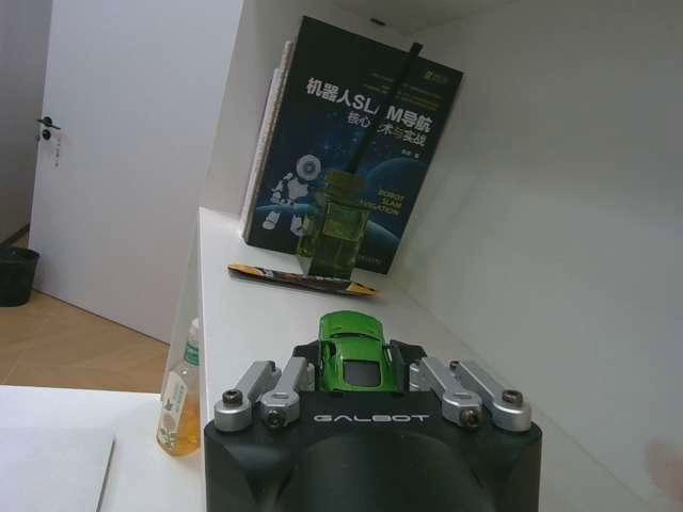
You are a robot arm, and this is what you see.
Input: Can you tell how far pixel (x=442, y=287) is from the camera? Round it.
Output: ~44 cm
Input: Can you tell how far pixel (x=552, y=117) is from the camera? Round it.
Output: ~34 cm
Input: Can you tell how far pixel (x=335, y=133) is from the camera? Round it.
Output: ~48 cm
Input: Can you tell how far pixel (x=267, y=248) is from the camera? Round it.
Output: ~51 cm
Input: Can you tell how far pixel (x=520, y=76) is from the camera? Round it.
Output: ~38 cm
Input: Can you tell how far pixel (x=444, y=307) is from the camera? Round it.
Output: ~43 cm
